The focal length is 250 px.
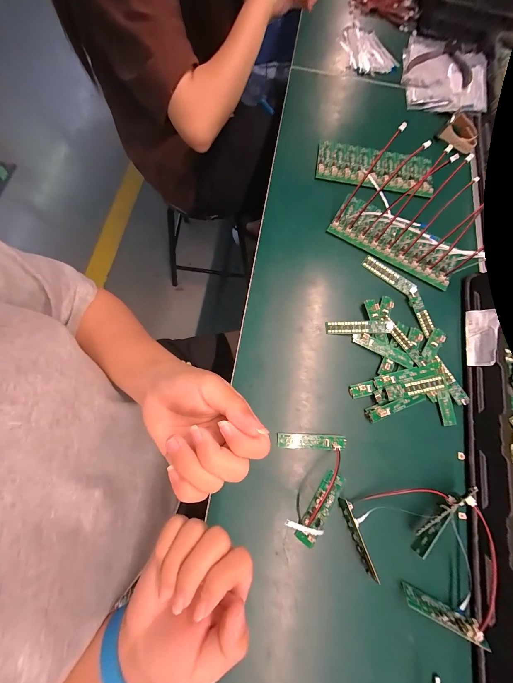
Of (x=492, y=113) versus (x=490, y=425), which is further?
(x=492, y=113)

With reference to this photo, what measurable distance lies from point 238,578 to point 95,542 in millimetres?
128

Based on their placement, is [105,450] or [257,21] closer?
[105,450]

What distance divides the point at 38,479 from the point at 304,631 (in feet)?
0.998

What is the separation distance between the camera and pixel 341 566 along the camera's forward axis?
27.8 cm

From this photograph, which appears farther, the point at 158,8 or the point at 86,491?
the point at 158,8

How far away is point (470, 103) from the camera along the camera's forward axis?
44.5 cm

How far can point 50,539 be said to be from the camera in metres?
0.179

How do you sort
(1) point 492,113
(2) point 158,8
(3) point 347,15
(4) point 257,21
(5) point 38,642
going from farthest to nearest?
(3) point 347,15 → (1) point 492,113 → (4) point 257,21 → (2) point 158,8 → (5) point 38,642

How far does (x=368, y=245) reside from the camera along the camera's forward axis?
380 millimetres

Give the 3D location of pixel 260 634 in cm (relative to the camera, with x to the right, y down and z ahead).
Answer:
(0.4, 30.2, 25.4)

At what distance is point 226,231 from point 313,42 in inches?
27.45

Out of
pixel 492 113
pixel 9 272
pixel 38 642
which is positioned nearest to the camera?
pixel 38 642

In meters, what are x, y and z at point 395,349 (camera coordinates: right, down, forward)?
(0.190, 0.010, 0.337)

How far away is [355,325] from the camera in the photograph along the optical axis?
0.341 metres

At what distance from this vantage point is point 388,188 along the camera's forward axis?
41.5 centimetres

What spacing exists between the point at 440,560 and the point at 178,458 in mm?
334

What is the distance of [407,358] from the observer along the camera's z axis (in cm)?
33.2

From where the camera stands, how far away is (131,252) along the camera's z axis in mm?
1086

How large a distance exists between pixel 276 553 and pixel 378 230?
0.452m

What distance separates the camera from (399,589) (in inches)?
10.89

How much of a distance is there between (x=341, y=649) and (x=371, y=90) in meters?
0.847

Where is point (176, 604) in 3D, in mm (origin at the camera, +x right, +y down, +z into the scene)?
(-51, 170, 159)
